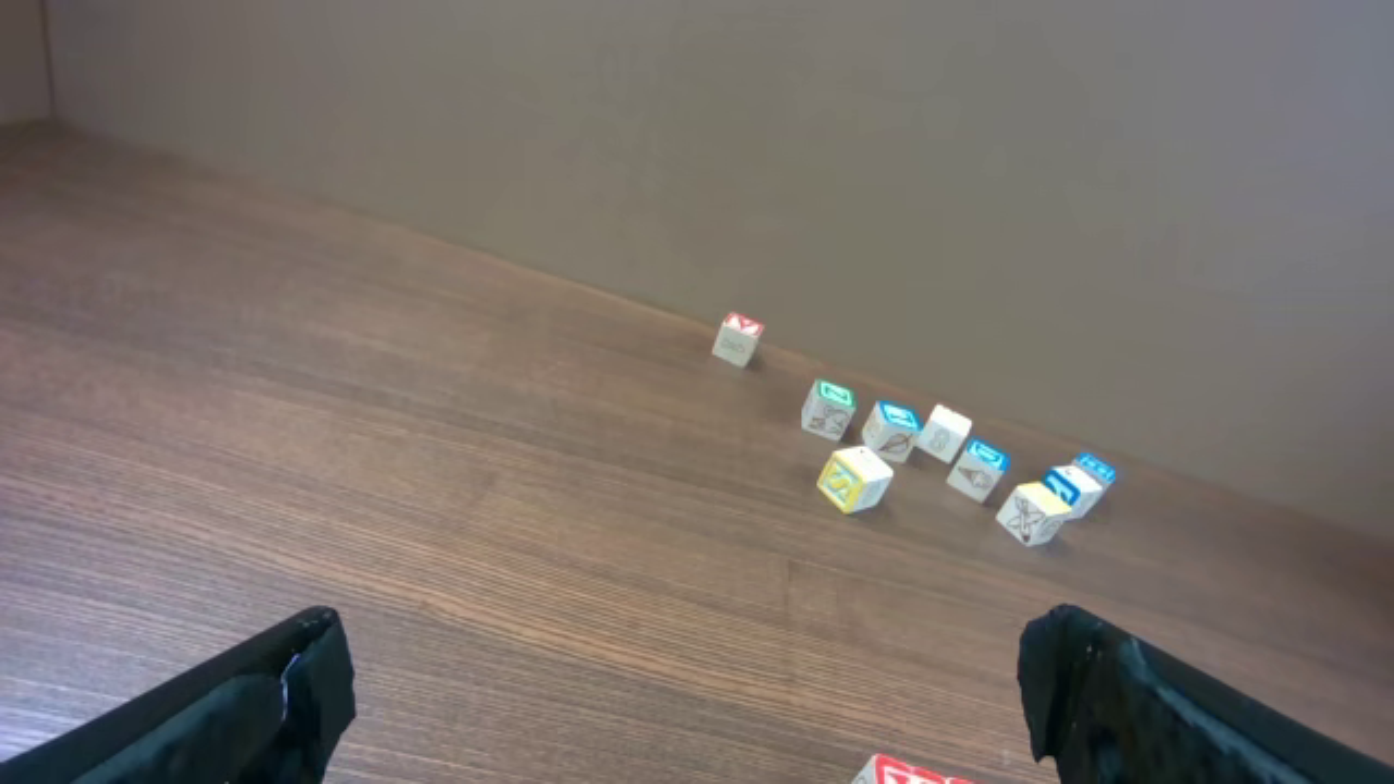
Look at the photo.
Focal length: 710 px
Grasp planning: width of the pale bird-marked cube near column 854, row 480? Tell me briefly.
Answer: Around 39 mm across.
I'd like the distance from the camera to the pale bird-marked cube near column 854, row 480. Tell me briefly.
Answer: Maybe 436 mm.
